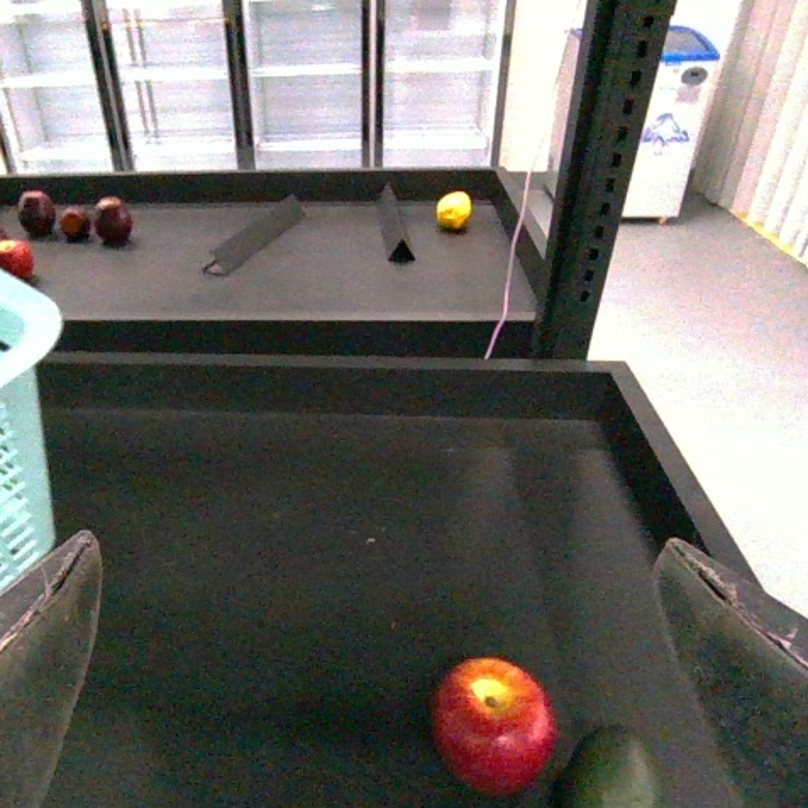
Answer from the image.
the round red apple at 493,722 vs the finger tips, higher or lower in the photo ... lower
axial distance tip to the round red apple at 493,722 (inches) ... 7.7
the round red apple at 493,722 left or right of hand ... right
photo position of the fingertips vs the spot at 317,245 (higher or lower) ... lower
